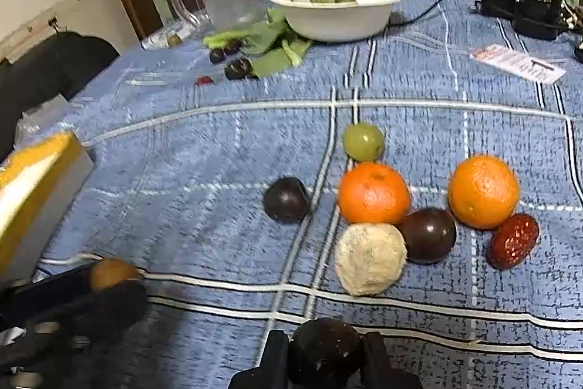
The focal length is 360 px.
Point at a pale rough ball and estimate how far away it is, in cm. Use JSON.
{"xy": [370, 257], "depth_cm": 14.7}
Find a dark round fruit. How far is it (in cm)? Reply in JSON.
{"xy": [326, 362], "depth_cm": 10.5}
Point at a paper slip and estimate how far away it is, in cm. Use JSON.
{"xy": [516, 64], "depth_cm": 26.6}
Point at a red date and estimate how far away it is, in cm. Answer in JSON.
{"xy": [514, 240], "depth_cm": 14.1}
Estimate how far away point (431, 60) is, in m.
0.285
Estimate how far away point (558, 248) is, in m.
0.147
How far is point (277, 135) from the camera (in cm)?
24.1
